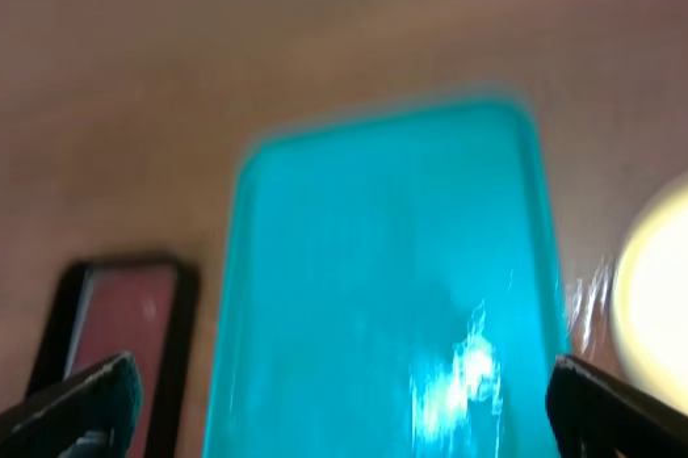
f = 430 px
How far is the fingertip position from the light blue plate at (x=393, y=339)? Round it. 28 cm.
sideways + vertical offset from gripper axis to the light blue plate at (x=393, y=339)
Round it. 4 cm to the right; 17 cm down.
